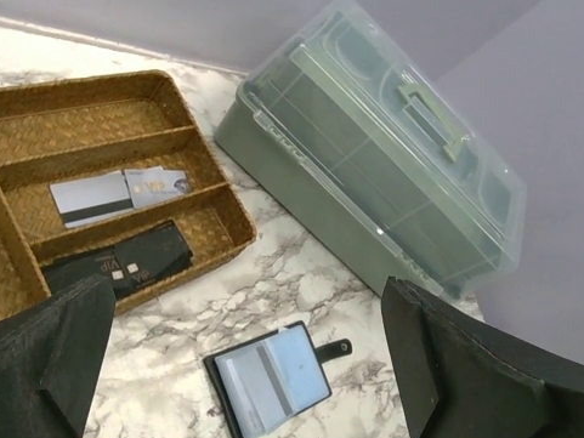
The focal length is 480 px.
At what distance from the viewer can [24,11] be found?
0.580 m

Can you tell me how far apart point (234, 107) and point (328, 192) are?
6.48 inches

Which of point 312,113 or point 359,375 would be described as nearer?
point 312,113

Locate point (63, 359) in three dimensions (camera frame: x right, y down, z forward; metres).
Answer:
(-0.055, 0.034, 0.110)

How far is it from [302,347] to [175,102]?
359 mm

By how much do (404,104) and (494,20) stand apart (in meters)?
0.399

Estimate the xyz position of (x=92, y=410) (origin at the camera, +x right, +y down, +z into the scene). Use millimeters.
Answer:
(-193, 186, 445)

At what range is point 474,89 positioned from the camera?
0.959m

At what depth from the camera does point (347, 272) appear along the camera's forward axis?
2.412ft

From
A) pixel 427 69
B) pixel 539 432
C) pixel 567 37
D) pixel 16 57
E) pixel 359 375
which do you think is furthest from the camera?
pixel 427 69

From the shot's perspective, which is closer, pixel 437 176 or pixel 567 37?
pixel 437 176

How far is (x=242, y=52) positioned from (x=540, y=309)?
2.239 feet

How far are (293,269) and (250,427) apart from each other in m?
0.228

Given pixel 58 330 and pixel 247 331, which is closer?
pixel 58 330

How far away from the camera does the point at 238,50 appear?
0.760 m

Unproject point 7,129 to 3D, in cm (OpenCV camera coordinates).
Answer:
(-31.6, -10.0, 51.2)

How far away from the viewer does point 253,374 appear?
0.547 m

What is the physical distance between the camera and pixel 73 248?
1.604 feet

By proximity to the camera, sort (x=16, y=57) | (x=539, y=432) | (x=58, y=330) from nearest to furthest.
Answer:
(x=539, y=432) < (x=58, y=330) < (x=16, y=57)

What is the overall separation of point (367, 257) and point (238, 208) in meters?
0.215

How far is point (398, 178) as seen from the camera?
594 mm

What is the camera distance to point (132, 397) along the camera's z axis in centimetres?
47.2

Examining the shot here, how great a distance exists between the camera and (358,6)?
657mm
